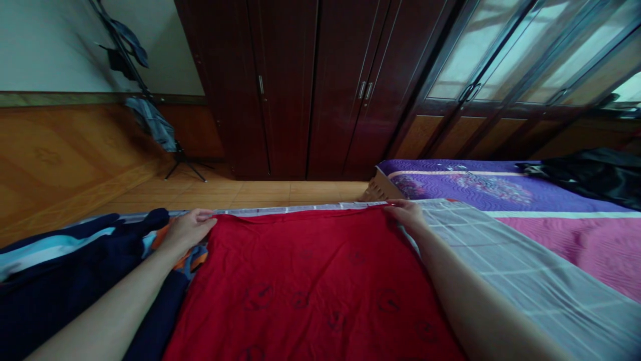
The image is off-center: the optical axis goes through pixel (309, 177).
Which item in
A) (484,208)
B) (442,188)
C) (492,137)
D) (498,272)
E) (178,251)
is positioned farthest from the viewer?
(492,137)

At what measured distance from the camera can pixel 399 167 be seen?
104.3cm

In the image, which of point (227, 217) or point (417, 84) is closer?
point (227, 217)

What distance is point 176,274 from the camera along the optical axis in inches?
9.09

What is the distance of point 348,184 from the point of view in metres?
1.683

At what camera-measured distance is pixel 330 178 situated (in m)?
1.671

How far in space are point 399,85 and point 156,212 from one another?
153.9 centimetres

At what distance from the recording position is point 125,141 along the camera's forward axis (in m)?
1.401

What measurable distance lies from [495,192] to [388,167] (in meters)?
0.547

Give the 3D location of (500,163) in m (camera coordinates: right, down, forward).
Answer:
(1.374, -0.137, 1.123)

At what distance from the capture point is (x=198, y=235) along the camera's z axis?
0.903ft

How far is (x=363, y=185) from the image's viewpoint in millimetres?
1682

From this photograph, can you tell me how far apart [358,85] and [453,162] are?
0.972m

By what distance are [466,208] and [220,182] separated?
71.16 inches

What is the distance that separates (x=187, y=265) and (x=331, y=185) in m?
1.474

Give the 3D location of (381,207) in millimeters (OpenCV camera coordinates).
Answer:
(184, 99, 402)

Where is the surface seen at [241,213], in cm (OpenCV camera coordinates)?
(-16.9, 11.7, 38.8)

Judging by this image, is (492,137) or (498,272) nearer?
(498,272)

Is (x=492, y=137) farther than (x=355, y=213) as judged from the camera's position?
Yes

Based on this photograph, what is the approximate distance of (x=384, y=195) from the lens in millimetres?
1068

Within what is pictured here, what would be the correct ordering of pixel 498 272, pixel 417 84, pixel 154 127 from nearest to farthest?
pixel 498 272 → pixel 417 84 → pixel 154 127

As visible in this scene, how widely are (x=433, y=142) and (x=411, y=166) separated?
658 mm

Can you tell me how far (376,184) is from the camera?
116.1cm
